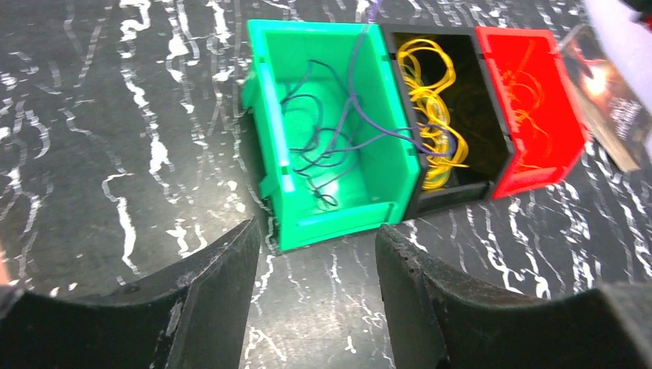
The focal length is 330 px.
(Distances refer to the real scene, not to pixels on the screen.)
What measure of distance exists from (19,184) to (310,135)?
9.52 inches

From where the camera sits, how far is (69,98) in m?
0.275

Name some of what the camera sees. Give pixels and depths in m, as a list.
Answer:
- green bin [330, 216]: 0.281 m
- black bin [480, 108]: 0.350 m
- red bin [553, 101]: 0.392 m

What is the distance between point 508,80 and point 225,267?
1.435ft

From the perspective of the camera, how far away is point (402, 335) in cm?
10.0

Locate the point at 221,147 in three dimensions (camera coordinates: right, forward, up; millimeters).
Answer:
(-91, 309, 38)

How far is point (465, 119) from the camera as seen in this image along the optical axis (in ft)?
1.218

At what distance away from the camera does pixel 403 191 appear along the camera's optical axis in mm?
292

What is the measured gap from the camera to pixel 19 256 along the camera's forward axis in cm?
24.1

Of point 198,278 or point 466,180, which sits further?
point 466,180

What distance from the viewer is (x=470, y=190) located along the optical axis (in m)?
0.341

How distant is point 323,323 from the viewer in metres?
0.305

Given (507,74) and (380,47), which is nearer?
(380,47)

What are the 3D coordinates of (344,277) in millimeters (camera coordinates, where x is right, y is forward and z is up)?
(24, 321, -87)

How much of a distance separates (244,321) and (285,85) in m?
0.267

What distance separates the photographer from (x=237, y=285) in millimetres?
113

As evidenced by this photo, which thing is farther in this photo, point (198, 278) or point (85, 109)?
point (85, 109)

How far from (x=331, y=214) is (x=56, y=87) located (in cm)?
25.3
